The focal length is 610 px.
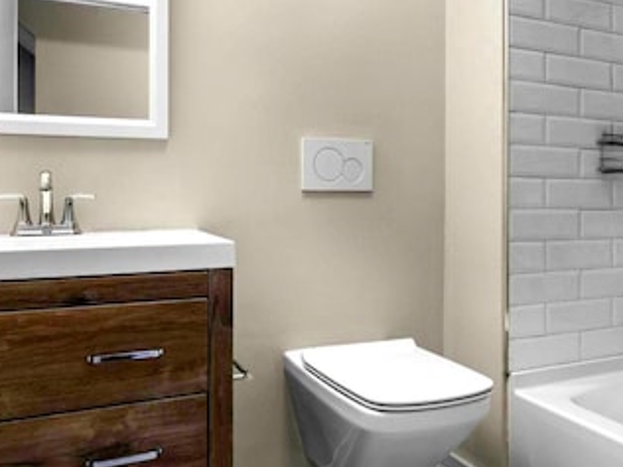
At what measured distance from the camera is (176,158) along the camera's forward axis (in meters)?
1.79

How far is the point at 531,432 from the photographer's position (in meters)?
1.78

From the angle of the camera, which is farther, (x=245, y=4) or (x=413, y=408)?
(x=245, y=4)

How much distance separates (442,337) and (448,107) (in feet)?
2.68

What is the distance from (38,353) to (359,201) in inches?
42.3

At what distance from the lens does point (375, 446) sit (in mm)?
1466

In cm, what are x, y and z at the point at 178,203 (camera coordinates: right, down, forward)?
(-38, -9, 180)

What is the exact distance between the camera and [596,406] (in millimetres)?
1820

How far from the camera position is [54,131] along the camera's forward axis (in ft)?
5.48

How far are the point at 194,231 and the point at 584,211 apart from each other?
1257 mm

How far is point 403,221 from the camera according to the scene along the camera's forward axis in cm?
206

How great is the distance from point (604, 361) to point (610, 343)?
0.07 m

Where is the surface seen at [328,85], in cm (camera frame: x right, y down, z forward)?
(6, -48, 194)

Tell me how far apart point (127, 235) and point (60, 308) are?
0.41 meters

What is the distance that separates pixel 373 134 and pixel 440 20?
0.49m

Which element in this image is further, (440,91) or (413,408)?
(440,91)

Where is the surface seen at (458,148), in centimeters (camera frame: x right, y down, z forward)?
(51, -29, 204)

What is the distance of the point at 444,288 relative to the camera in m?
2.14

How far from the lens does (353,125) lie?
6.49 ft

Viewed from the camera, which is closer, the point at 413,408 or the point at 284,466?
the point at 413,408

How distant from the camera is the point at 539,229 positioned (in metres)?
1.88
